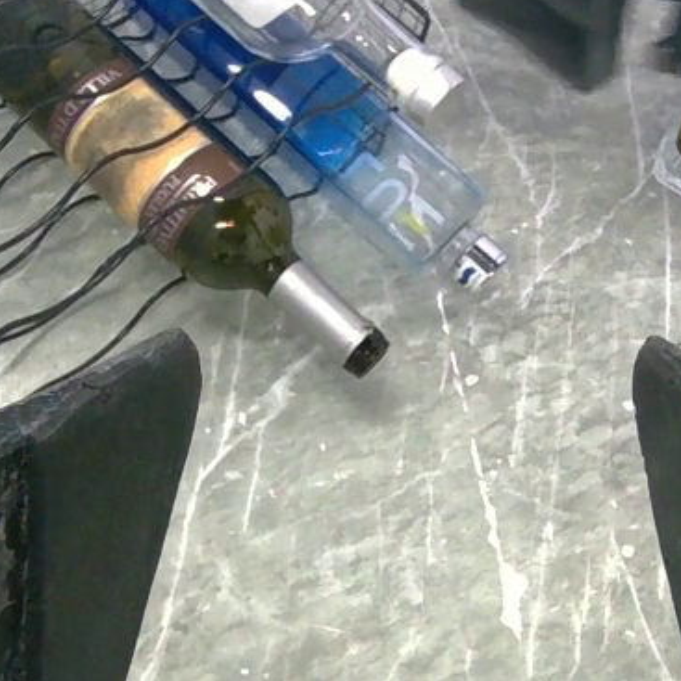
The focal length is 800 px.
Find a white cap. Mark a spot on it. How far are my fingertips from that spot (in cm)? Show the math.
Where the fingertips would meet: at (414, 342), depth ≈ 14.9 cm
White cap: at (418, 75), depth ≈ 39.9 cm
Forward = object depth - fingertip depth = 39.9 - 14.9 = 25.0 cm
Right of the fingertips ≈ -0.8 cm
Down from the fingertips ≈ -10.3 cm
Distance = √(forward² + right² + down²) = √(25.0² + (-0.8)² + (-10.3)²) = 27.1 cm
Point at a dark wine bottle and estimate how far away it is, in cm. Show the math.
Position in the image: (205, 206)
Edge pixels: (143, 230), (225, 144)
Apparent size = √((225 - 143)² + (230 - 144)²) = 119 px
Actual size ≈ 6.5 cm
Depth = focal length · actual size / apparent size = 800 · 6.5 / 119 = 43.7 cm
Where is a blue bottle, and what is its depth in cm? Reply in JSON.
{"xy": [407, 197], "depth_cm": 47.8}
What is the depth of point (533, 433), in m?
0.51
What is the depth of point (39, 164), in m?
0.49
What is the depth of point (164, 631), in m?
0.40
